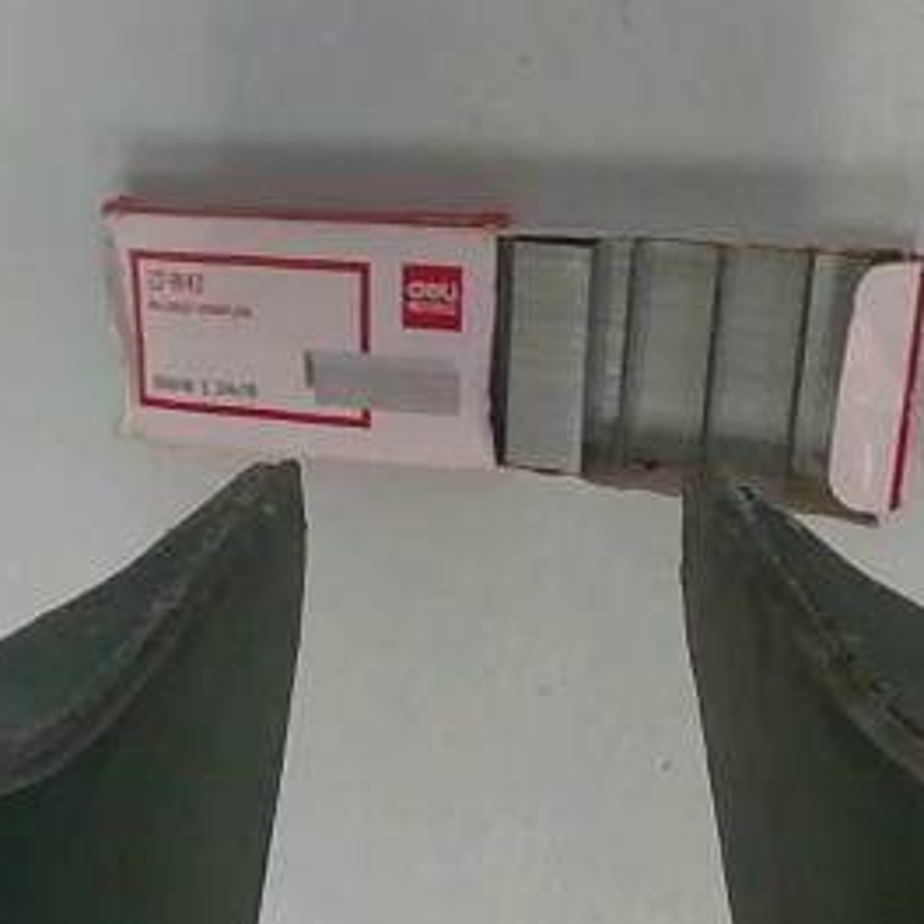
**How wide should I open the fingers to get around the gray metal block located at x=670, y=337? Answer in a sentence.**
In reality, the gray metal block located at x=670, y=337 is 0.013 m wide.

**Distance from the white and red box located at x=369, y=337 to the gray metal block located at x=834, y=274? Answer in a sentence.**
The Euclidean distance from the gray metal block located at x=834, y=274 to the white and red box located at x=369, y=337 measures 0.070 m.

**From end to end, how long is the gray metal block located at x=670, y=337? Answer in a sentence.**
From one end to the other, the gray metal block located at x=670, y=337 is roughly 0.033 m.

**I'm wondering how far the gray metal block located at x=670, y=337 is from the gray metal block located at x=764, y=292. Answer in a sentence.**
The distance of the gray metal block located at x=764, y=292 from the gray metal block located at x=670, y=337 is about 0.015 m.

